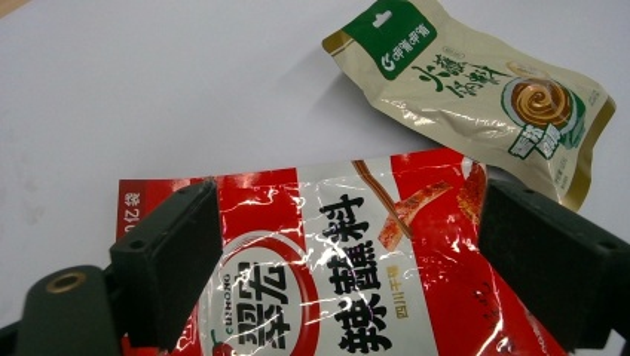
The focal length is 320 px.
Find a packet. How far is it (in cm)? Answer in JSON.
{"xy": [504, 107], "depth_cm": 19.3}
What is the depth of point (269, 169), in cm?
21.1
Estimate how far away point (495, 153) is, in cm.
18.8
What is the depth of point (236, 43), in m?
0.26
